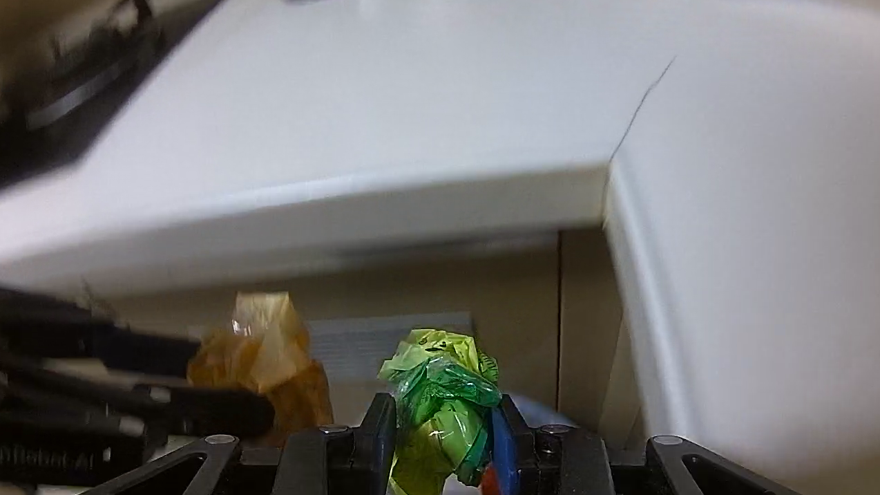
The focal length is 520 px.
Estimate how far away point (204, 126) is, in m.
0.32
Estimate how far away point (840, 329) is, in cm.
14.1
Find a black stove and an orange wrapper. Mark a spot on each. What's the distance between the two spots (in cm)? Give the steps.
Black stove: pixel (29, 95), depth ≈ 53.0 cm
Orange wrapper: pixel (270, 350), depth ≈ 19.0 cm
Gap in the image plane ≈ 59.7 cm
Depth gap = 53.0 - 19.0 = 34.0 cm
Distance = √(gap in the image plane² + depth gap²) = √(59.7² + 34.0²) = 68.7 cm
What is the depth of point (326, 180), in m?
0.24
